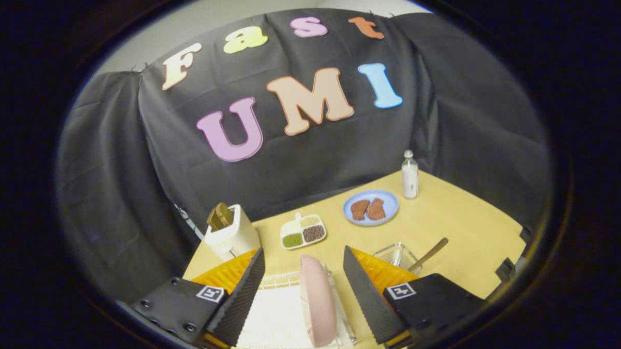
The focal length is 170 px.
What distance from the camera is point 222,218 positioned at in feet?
1.451

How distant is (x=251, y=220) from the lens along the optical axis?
84.5cm

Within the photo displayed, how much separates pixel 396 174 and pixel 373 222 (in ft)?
1.575

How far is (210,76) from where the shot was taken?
0.551 metres

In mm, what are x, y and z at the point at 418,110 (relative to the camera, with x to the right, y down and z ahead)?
(634, -444, 777)

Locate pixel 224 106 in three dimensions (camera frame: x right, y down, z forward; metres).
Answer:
(-0.379, -0.354, 0.629)

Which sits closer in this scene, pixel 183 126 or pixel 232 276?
pixel 232 276

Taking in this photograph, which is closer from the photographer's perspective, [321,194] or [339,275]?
[339,275]

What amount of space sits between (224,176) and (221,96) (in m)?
0.437

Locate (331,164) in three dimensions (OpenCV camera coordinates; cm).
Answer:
(10.4, -5.9, 83.4)

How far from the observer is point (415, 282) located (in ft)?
0.196

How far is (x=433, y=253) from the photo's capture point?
19.3 centimetres

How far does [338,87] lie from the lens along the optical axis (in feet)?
2.296

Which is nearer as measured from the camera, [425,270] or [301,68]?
[425,270]

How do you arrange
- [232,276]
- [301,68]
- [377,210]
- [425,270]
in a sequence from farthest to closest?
[301,68] → [377,210] → [425,270] → [232,276]

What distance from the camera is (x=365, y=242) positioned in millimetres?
443

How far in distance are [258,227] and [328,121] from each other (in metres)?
0.631

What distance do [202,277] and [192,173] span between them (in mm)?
802

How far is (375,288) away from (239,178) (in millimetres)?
789

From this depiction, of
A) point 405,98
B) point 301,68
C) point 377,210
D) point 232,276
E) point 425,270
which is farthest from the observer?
point 405,98

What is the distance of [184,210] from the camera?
71.7cm

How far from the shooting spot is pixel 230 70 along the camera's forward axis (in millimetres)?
565

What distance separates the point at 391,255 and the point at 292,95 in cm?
76.6
